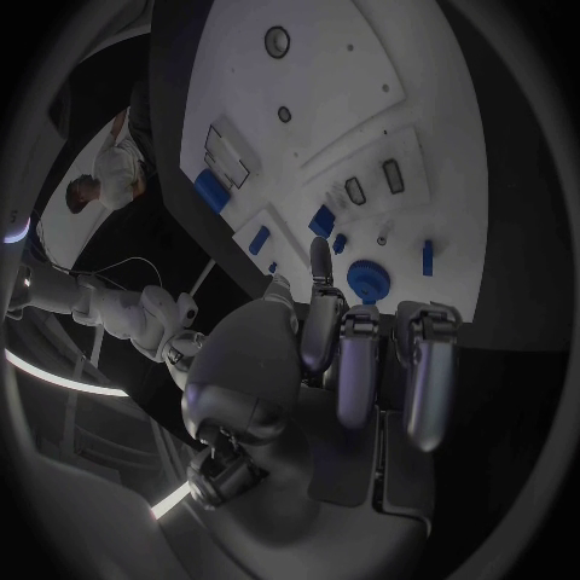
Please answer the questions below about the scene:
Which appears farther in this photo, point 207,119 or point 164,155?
point 164,155

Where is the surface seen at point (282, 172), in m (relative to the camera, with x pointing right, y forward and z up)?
(-0.012, 0.172, 0.110)

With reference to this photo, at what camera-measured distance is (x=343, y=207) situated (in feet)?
0.509

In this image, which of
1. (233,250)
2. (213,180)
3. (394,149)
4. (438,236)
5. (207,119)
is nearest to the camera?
(394,149)

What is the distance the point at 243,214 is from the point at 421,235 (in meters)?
0.264

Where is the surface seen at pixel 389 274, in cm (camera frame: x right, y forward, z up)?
(12.6, 19.3, 1.7)

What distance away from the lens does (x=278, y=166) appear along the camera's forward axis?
0.168m

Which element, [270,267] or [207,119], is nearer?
[207,119]

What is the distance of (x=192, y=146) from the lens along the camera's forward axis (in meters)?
0.201

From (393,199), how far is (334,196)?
0.058 metres

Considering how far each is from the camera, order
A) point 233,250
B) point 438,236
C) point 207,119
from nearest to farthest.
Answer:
point 438,236, point 207,119, point 233,250

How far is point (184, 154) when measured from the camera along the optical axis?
8.71 inches

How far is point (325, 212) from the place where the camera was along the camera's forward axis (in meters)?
0.165

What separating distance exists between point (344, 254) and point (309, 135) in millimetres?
132

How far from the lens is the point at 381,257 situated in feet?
0.601

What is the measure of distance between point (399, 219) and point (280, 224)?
157mm

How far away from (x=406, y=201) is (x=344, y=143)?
6.5 centimetres

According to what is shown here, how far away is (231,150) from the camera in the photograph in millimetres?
157

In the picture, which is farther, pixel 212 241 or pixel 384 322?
pixel 212 241

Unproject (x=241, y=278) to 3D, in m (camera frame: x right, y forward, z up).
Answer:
(-0.187, 0.581, 0.036)

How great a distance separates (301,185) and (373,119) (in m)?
0.099

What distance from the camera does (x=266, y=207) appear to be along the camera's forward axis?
8.60 inches

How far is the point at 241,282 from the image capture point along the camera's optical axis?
609 mm
